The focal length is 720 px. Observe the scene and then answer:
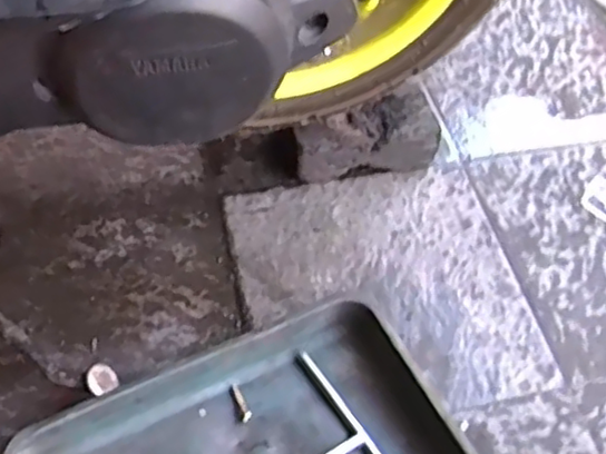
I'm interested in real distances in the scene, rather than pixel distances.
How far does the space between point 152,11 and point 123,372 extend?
40.2 centimetres

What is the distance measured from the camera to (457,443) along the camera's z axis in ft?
2.076

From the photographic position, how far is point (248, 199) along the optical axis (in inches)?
31.78

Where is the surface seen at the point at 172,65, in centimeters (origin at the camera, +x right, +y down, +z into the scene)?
(-7.5, -9.3, 41.1)

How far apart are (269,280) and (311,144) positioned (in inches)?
6.22

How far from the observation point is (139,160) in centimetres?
82.9

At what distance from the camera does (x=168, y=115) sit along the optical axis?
447mm

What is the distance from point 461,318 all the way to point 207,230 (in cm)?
28.3

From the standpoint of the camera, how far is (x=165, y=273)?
29.21 inches

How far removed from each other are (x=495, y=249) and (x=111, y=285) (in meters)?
0.410

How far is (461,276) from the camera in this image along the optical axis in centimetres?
76.7

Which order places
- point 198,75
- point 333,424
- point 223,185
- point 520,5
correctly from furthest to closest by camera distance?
point 520,5, point 223,185, point 333,424, point 198,75

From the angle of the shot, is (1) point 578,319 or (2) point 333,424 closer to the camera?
(2) point 333,424

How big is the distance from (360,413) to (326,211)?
0.232 meters

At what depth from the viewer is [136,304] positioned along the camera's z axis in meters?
0.720

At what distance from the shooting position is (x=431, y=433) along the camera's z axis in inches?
25.54

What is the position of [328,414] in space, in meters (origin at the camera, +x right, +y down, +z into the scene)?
(0.023, 0.170, 0.655)

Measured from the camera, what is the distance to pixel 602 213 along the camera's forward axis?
2.715ft

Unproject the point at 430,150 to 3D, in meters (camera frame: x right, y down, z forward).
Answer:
(0.145, -0.087, 0.826)

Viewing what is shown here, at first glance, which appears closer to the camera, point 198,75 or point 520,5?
point 198,75

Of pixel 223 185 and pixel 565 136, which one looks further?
pixel 565 136

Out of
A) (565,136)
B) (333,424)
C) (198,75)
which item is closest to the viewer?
(198,75)

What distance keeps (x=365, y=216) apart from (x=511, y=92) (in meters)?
0.292
